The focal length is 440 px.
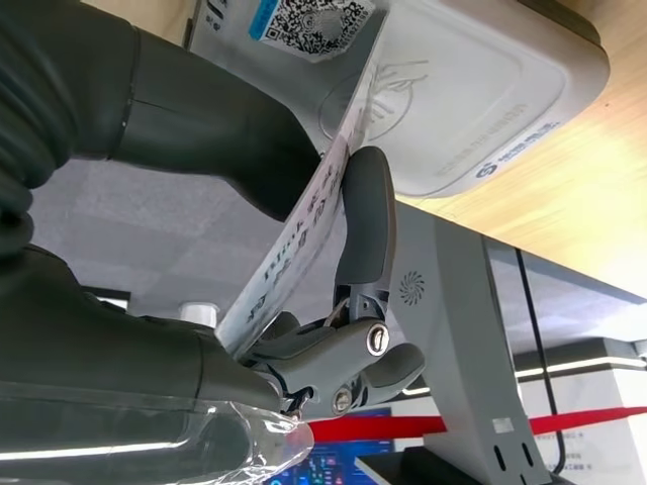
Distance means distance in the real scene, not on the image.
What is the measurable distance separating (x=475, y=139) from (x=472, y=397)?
0.96 m

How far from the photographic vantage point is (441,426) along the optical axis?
0.99 m

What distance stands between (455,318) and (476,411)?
0.731 feet

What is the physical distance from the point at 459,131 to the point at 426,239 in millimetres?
1046

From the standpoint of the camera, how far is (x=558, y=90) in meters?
0.13

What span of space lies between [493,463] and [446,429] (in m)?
0.12

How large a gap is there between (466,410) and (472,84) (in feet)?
3.18

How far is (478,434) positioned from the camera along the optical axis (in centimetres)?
92.7

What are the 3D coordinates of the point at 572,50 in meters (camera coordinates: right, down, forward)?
(0.072, -0.055, 0.123)

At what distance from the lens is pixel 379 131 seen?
147 millimetres

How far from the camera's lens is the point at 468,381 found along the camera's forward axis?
998 millimetres

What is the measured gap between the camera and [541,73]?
0.12 m

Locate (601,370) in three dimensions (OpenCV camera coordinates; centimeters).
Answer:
(262.1, 120.9, 402.2)

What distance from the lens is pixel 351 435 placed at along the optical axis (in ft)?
2.95

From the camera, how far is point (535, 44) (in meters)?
0.12

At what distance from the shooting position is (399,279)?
1.20 m

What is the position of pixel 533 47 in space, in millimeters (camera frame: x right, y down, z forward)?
(58, -53, 119)
